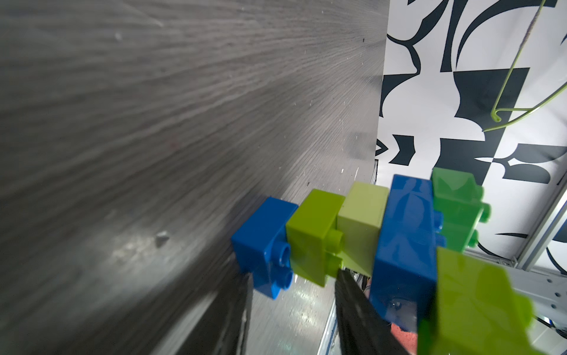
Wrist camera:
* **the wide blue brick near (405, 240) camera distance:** 0.072 m
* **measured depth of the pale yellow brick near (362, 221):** 0.081 m
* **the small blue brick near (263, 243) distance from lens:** 0.077 m
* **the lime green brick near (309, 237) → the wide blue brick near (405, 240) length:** 0.035 m
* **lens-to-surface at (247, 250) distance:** 0.077 m
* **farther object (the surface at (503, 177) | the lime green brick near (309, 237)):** The surface at (503, 177)
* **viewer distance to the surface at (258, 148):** 0.086 m
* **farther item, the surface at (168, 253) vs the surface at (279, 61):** The surface at (279, 61)
